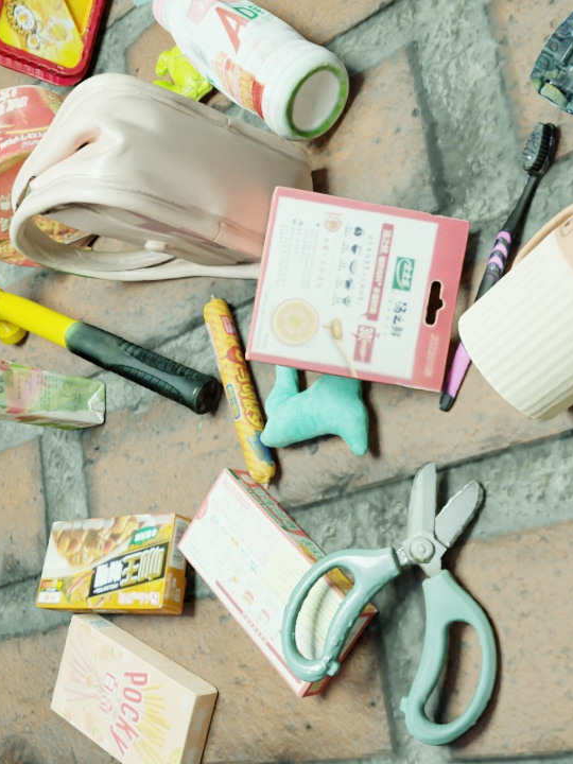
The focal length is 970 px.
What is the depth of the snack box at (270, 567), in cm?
69.1
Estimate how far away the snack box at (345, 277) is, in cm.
63.6
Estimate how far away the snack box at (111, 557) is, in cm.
79.5
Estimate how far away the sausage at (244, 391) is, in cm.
73.7
